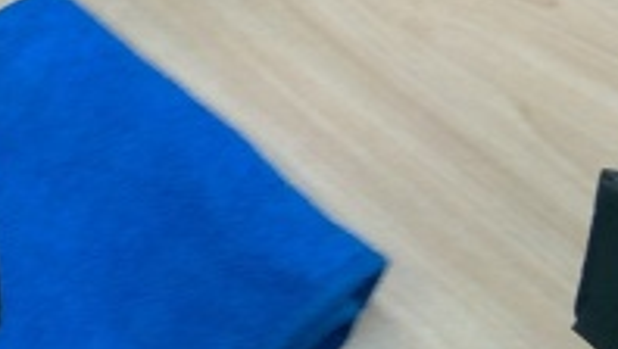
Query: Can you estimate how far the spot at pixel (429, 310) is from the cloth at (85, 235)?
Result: about 9.4 centimetres
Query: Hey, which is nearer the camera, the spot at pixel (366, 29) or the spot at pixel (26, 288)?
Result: the spot at pixel (26, 288)
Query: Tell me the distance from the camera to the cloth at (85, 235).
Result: about 17.4 centimetres
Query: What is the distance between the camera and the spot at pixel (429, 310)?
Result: about 18.9 centimetres
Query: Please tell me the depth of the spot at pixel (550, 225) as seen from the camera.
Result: about 20.6 centimetres
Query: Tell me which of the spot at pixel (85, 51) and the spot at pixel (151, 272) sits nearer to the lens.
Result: the spot at pixel (151, 272)
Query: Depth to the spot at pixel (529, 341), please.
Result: about 18.7 centimetres
